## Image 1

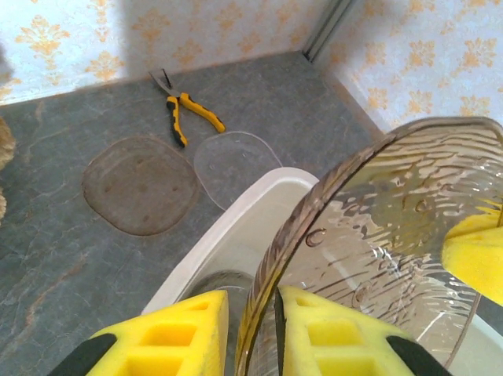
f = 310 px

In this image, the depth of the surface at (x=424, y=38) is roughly 58 cm.
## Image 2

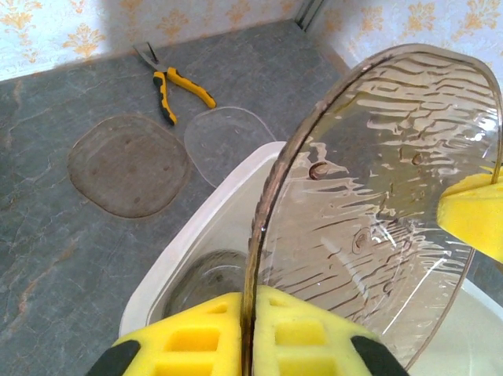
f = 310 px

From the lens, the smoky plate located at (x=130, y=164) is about 42 cm away.
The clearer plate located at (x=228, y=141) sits 49 cm from the camera.
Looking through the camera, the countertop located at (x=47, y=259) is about 34 cm away.
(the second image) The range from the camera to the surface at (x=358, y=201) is 13 cm.
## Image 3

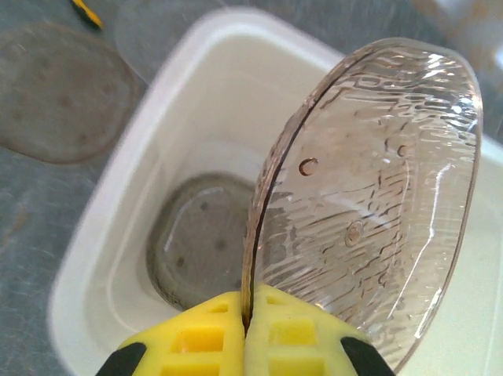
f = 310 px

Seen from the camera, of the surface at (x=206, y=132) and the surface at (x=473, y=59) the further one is the surface at (x=473, y=59).
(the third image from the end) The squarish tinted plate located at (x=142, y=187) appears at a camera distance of 44 cm.
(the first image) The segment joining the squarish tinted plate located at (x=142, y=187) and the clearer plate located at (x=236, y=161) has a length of 16 cm.
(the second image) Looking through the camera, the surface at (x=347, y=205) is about 13 cm away.
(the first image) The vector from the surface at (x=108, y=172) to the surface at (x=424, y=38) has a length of 60 cm.
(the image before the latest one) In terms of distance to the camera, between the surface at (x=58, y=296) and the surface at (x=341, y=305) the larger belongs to the surface at (x=58, y=296).
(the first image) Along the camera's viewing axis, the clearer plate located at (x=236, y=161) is 51 cm out.
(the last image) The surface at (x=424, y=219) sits 15 cm from the camera.
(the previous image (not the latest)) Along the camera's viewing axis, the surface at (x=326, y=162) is 11 cm out.
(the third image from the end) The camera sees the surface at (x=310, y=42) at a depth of 73 cm.
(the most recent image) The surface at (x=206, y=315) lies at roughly 7 cm from the camera.
